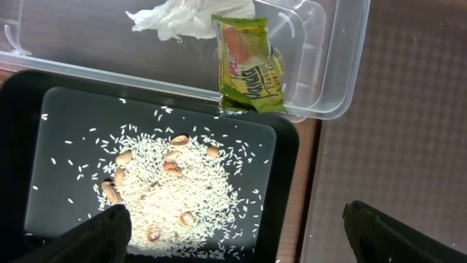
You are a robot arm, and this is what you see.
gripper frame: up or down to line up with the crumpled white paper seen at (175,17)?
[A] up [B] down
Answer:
[A] up
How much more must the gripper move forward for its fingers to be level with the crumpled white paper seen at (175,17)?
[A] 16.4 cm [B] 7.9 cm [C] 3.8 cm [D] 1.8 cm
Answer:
[A] 16.4 cm
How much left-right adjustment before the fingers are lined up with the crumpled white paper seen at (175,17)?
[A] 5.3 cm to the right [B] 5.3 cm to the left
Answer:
[B] 5.3 cm to the left
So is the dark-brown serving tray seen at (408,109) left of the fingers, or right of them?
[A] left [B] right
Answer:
[B] right
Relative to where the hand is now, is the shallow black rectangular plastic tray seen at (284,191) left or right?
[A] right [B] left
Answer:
[A] right
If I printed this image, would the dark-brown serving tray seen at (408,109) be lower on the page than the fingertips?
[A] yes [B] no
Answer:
[B] no
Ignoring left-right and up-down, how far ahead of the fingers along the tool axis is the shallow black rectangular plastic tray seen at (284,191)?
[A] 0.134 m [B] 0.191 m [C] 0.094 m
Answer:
[A] 0.134 m
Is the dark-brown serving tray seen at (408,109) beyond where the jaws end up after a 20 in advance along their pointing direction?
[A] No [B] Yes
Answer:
[A] No
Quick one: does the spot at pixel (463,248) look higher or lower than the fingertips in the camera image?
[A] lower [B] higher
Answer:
[A] lower
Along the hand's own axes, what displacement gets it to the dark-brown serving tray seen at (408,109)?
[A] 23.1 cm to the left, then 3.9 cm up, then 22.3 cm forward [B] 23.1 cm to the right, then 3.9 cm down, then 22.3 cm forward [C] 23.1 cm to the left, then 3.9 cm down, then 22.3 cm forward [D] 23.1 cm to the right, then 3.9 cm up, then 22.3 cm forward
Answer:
[B] 23.1 cm to the right, then 3.9 cm down, then 22.3 cm forward
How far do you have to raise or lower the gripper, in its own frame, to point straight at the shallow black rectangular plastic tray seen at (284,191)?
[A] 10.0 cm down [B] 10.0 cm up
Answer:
[A] 10.0 cm down
